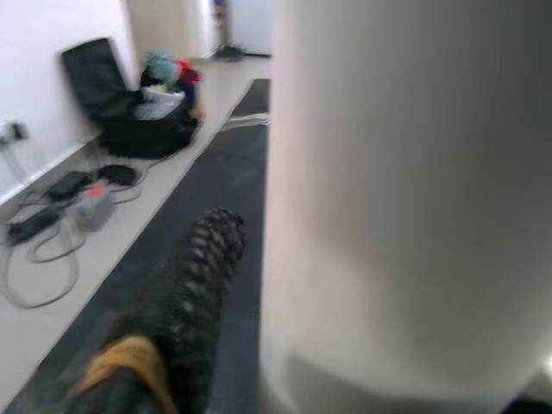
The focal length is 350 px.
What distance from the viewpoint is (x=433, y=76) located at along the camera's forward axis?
31mm

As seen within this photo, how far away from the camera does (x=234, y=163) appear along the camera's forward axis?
39.8cm

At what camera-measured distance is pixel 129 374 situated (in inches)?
2.81

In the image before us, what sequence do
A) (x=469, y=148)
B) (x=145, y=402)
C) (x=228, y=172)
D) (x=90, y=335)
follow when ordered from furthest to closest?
(x=228, y=172)
(x=90, y=335)
(x=145, y=402)
(x=469, y=148)

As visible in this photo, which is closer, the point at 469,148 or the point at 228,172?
the point at 469,148

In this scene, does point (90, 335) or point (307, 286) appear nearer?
point (307, 286)

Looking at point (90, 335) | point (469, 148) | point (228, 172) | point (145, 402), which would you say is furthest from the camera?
point (228, 172)

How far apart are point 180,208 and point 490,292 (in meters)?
0.31

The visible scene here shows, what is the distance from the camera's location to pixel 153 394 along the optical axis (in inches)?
2.77

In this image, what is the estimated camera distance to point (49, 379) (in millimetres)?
199

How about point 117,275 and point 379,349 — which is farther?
point 117,275

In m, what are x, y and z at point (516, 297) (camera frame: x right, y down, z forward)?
(0.027, 0.010, 0.039)

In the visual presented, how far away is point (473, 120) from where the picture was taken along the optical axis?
31 millimetres

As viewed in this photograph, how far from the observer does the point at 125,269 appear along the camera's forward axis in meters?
0.27

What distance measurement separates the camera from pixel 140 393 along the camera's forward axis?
6.9 cm

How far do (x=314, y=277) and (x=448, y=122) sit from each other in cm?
2.5

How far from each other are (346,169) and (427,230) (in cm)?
1.1

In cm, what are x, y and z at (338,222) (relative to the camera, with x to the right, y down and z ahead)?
(0.7, 0.2, 4.0)

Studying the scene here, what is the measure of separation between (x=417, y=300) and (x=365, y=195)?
2.3 cm

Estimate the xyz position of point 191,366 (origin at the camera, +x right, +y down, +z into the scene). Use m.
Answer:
(-0.020, 0.038, 0.080)

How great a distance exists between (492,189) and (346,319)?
0.080 feet

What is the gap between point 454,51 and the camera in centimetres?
3.0
